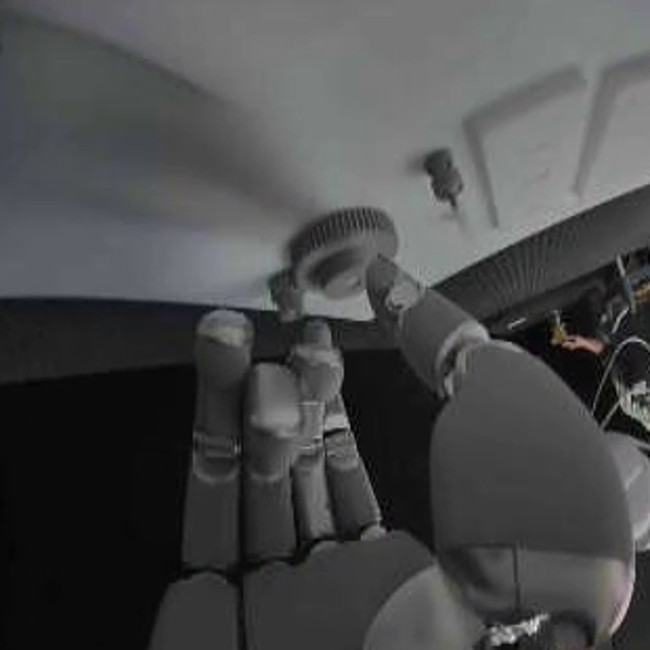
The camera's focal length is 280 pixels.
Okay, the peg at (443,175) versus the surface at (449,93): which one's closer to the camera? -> The surface at (449,93), I think.
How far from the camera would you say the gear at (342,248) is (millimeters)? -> The gear at (342,248) sits about 140 millimeters away.
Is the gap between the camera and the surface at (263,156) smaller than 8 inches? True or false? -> True.
